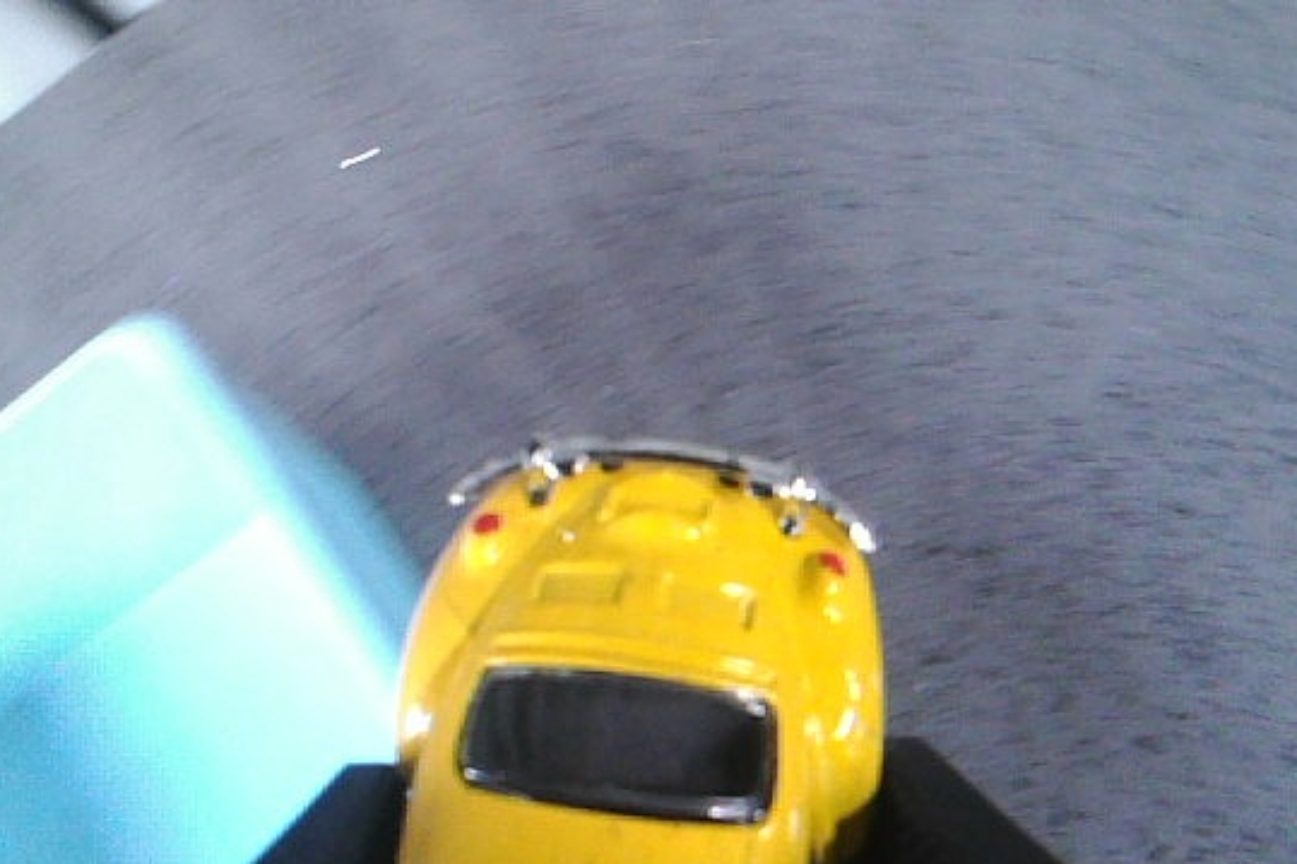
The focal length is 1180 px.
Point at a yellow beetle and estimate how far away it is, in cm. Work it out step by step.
Location: (643, 687)
Opposite edges: (411, 790), (860, 822)
Apparent span = √((860 - 411)² + (822 - 790)²) = 450 px
Physical span ≈ 4.0 cm
Distance = focal length · physical span / apparent span = 1180 · 4.0 / 450 = 10.5 cm
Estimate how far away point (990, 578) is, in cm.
33.9
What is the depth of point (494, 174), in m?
0.405
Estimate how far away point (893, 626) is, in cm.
34.2
